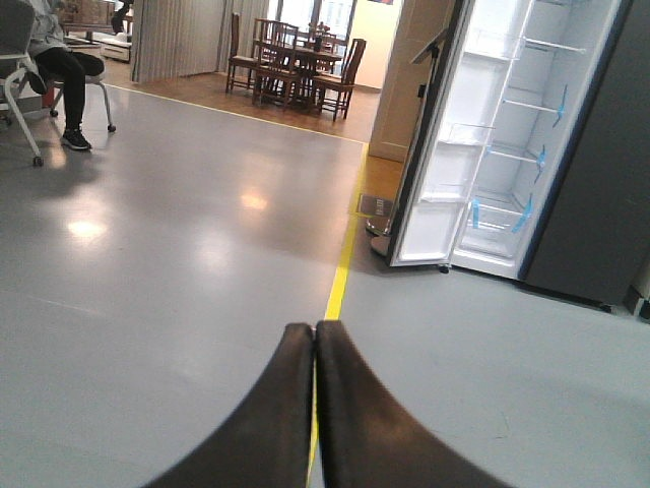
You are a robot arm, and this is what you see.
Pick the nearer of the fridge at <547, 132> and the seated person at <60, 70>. the fridge
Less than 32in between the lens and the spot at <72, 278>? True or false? false
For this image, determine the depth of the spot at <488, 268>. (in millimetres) 2606mm
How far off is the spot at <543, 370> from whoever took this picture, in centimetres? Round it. 187cm
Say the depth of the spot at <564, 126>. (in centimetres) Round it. 237cm
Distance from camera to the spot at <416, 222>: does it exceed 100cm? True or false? true
